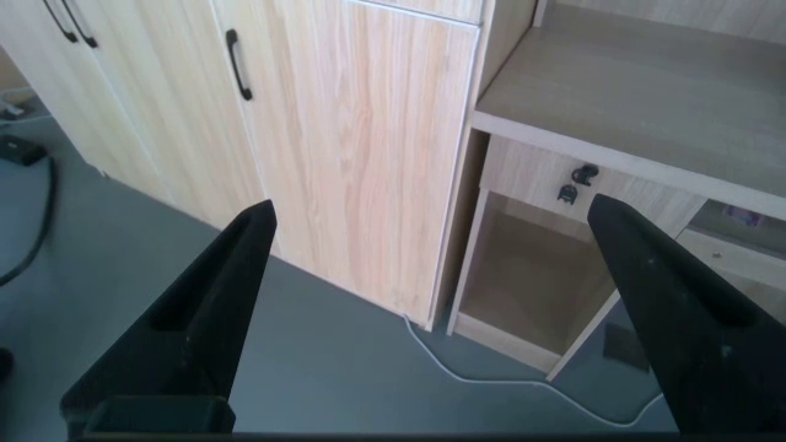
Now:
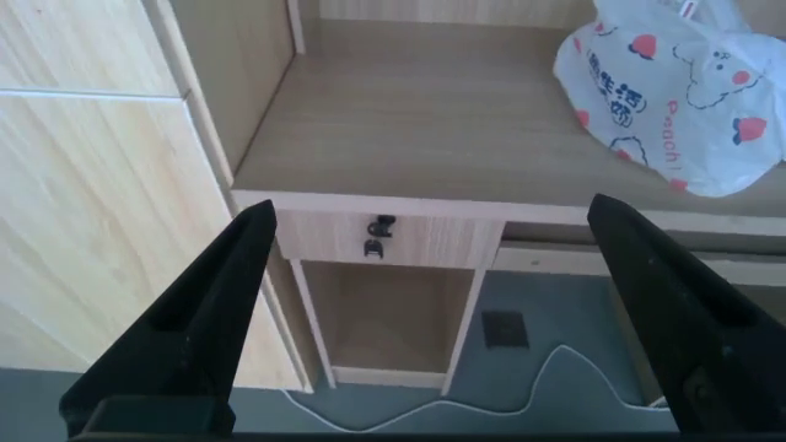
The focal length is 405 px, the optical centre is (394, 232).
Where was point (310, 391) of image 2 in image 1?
[429, 328]
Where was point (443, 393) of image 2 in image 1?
[549, 378]
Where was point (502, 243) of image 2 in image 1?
[689, 225]
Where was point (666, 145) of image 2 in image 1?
out of view
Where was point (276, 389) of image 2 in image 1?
[402, 315]
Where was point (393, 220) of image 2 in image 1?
[596, 172]
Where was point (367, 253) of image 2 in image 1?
[560, 197]
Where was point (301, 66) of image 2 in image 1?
[535, 36]
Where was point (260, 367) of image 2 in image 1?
[404, 286]
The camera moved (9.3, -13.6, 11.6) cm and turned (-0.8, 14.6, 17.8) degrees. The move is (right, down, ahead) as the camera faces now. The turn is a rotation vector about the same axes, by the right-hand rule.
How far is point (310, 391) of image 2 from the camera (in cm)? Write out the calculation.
Match in image 1: (429, 328)
Lens distortion: small
Without the rotation = (429, 328) rotated by (0.8, -14.6, -17.8) degrees = (354, 323)
Disparity in y = 323 − 391 = -68 px
Pixels from centre = 323 − 232 = 91 px
Depth = (focal length × move down − pixels from centre × move ahead) ÷ disparity = (405 × (-13.6) − 91 × 11.6) ÷ (-68) = (-5508 − 1055.6) ÷ (-68) = -6563.6 ÷ (-68) = 96.5 cm
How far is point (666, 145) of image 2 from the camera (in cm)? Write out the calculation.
Match in image 1: out of view, so can't triangulate
Depth by eye ≈ 41.8 cm
